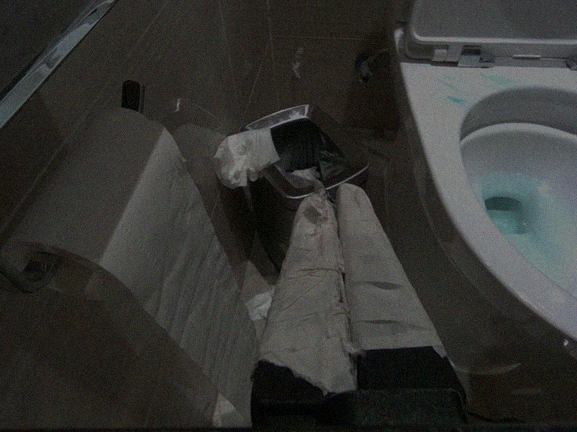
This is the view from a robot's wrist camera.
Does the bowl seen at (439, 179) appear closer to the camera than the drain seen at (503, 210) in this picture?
Yes.

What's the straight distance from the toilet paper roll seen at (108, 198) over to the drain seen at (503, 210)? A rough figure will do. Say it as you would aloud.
Sixty-seven centimetres.

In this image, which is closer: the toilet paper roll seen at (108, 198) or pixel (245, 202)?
The toilet paper roll seen at (108, 198).

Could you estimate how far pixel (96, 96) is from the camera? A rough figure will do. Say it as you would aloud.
Thirty-one centimetres.

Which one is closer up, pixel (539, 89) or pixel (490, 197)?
Pixel (539, 89).

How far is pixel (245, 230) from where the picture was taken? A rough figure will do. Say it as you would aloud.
Eighty-one centimetres.

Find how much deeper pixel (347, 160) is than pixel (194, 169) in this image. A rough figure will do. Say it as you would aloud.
Thirteen centimetres.

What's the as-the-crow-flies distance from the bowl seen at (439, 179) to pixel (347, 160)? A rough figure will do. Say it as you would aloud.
Twenty-three centimetres.

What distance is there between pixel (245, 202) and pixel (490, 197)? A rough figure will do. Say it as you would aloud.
Forty-five centimetres.

